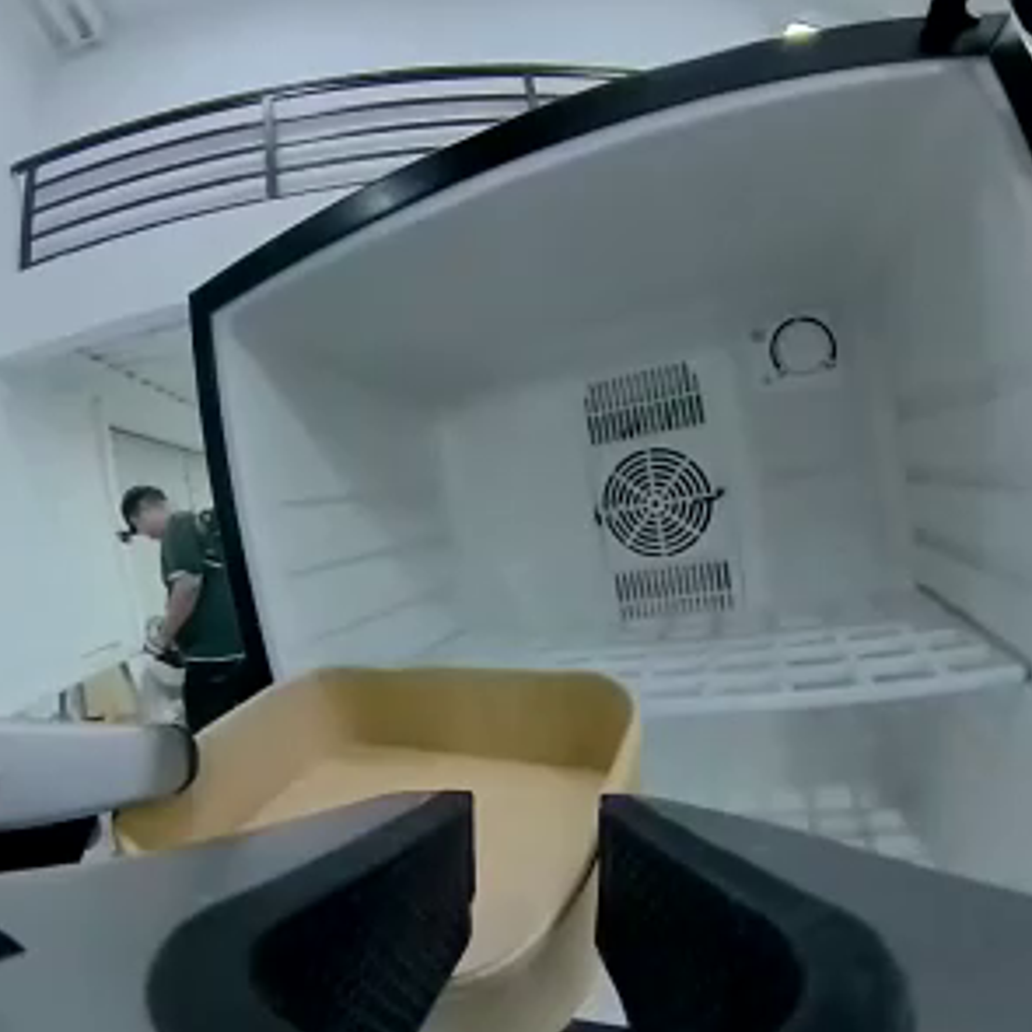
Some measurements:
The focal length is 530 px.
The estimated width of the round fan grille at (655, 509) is 0.080 meters.
